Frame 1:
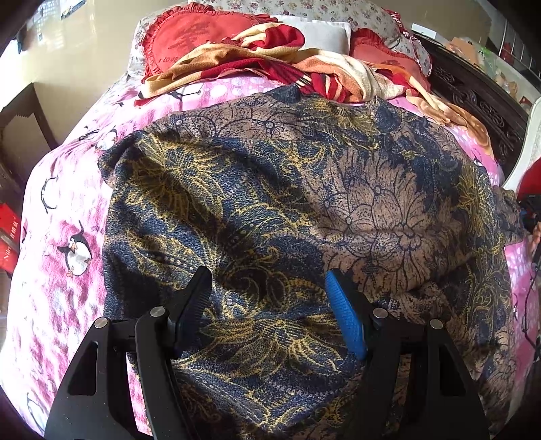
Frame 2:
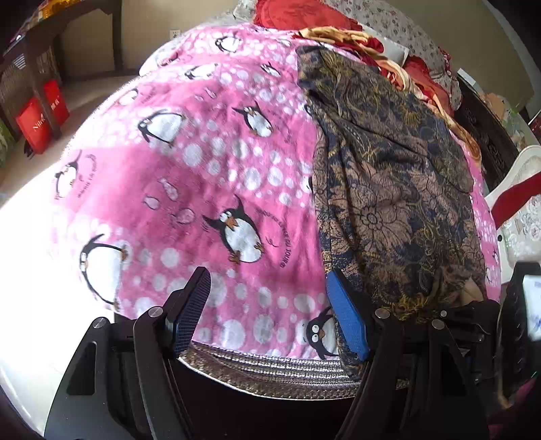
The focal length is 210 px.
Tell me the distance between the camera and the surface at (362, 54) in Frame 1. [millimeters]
522
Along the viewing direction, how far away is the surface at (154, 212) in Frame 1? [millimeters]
123
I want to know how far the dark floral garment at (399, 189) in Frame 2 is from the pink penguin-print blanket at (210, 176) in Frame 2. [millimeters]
230
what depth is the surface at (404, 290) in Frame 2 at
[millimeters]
185
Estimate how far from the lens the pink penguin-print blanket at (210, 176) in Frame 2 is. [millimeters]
178
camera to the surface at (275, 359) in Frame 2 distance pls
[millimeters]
145
